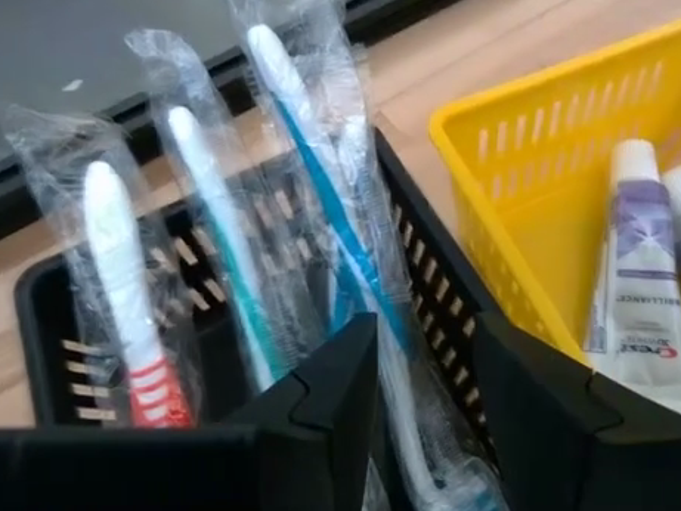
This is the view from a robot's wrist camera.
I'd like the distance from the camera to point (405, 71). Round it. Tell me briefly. Roughly 23 cm.
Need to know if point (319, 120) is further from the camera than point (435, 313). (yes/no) no
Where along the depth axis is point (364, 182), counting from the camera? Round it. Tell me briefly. 13 cm or so.
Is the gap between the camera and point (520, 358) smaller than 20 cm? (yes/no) yes
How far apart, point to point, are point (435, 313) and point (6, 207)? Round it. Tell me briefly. roughly 18 cm
